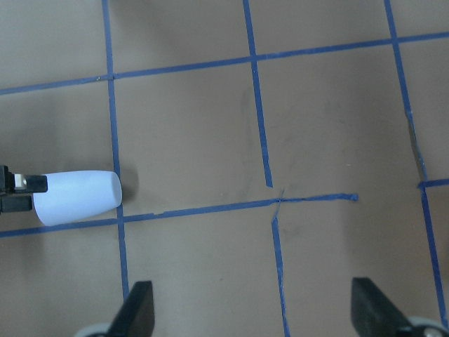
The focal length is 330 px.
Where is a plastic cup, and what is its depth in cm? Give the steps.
Location: (77, 196)
Opposite edges: (73, 171), (81, 218)
Apparent size = sqrt((81 - 73)^2 + (218 - 171)^2) = 48 px
True size: about 7.0 cm
Depth = focal length * true size / apparent size = 330 * 7.0 / 48 = 48.1 cm
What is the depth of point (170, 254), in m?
0.52
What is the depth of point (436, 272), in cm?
50.1
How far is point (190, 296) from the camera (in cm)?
51.0
